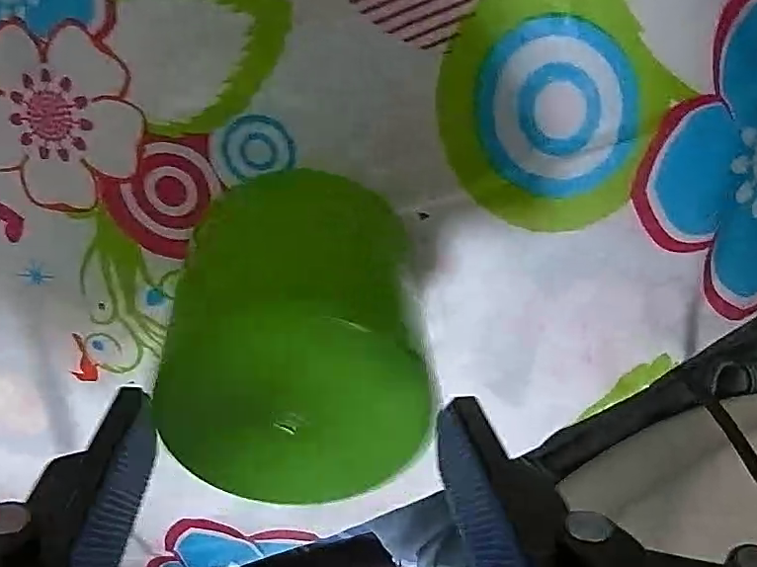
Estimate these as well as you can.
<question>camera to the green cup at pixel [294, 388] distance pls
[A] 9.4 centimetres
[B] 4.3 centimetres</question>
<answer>[A] 9.4 centimetres</answer>
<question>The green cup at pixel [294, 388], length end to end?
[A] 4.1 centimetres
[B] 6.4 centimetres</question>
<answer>[B] 6.4 centimetres</answer>
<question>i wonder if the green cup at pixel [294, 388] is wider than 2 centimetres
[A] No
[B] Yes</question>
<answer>[B] Yes</answer>
